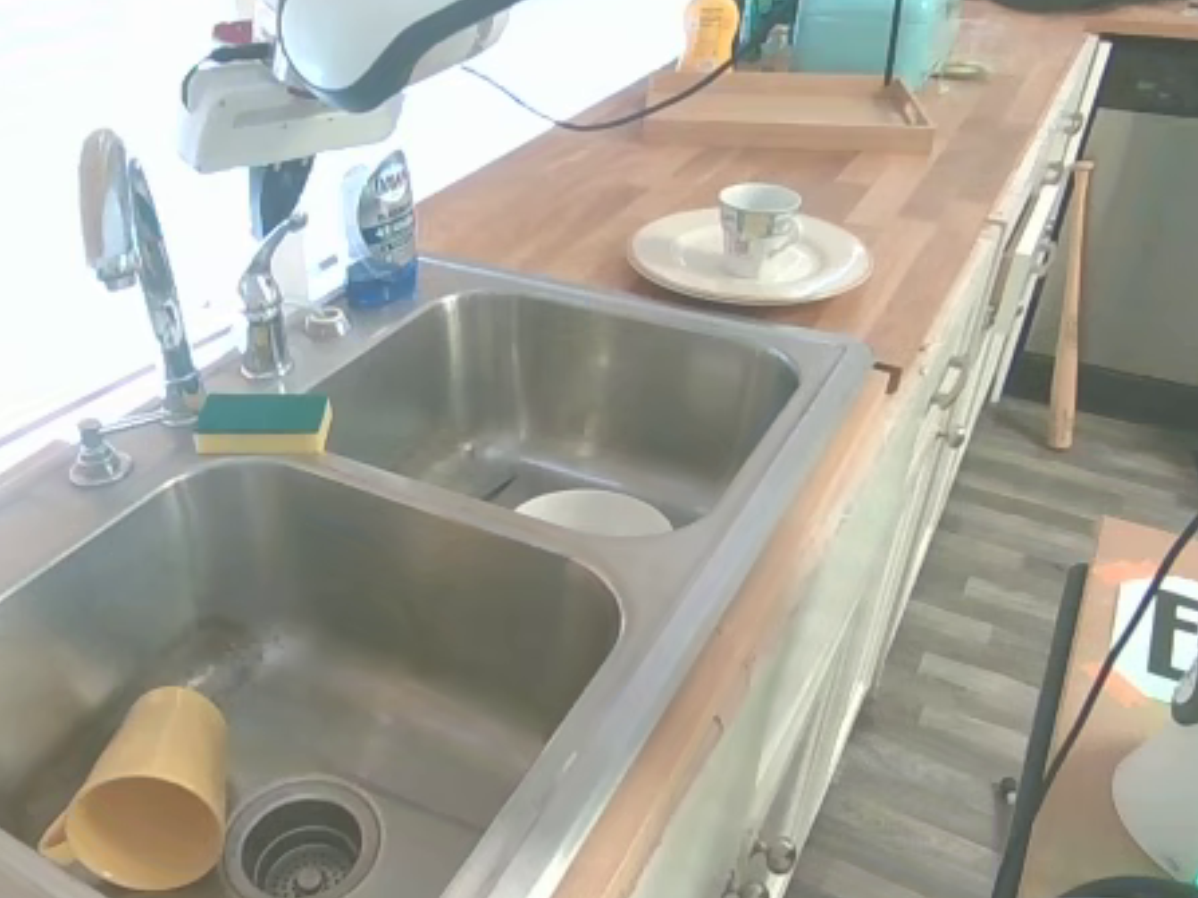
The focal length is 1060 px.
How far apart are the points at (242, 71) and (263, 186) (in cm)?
11.4
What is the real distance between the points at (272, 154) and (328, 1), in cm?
22.3
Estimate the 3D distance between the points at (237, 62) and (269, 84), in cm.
2.7
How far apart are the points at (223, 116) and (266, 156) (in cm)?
6.2
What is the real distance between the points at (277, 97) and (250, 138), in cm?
3.7
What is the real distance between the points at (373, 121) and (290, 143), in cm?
8.1
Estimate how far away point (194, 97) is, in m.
0.762
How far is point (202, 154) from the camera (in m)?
0.787
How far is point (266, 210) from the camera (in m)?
0.886
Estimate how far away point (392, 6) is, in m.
0.611
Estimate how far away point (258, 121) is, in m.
0.799
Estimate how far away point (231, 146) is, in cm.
79.9
